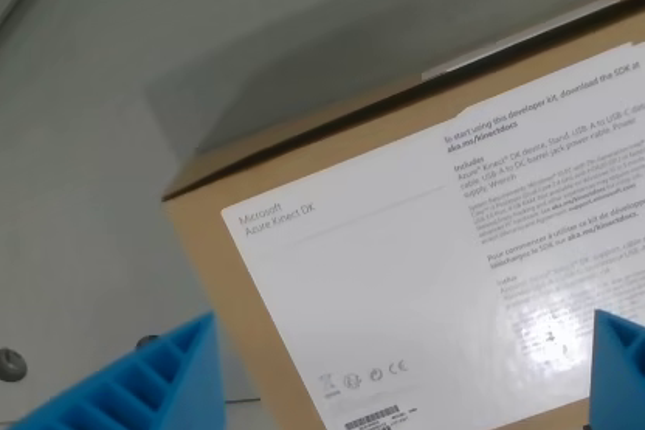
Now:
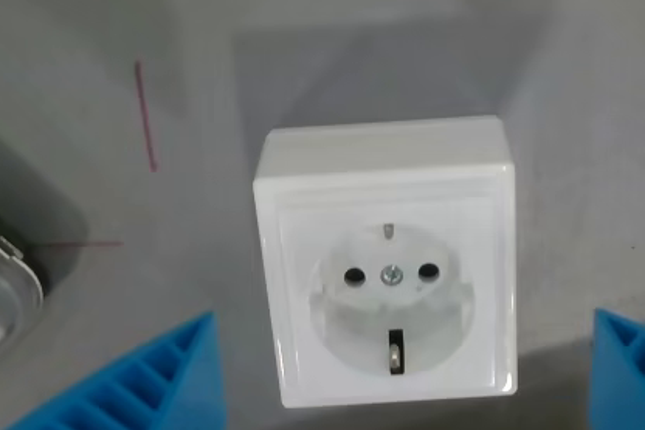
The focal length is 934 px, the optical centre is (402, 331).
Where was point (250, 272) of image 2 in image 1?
out of view
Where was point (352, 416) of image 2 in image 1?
[322, 12]
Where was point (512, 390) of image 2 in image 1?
out of view
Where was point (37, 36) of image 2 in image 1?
out of view
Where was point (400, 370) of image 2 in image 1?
out of view
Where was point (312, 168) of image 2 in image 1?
out of view
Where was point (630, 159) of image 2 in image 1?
out of view
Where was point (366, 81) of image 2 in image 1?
out of view
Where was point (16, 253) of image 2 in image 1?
out of view
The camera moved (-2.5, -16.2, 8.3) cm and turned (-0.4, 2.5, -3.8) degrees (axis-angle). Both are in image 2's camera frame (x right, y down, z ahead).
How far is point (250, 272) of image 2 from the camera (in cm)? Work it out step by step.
Same point in image 1: out of view, so can't triangulate
Estimated depth ≈ 27.5 cm
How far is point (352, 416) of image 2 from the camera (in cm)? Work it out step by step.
Same point in image 1: (322, 12)
Lens distortion: small
Without the rotation = (322, 12) rotated by (0.4, -2.5, 3.8) degrees = (302, -3)
Disparity in y = -3 - 416 = -419 px
Pixels from centre = -3 - 331 = -334 px
Depth = (focal length * move down - pixels from centre * move ahead) / disparity = (934 * (-16.2) - (-334) * 8.3) / (-419) = (-15130.8 - (-2772.2)) / (-419) = -12358.6 / (-419) = 29.5 cm
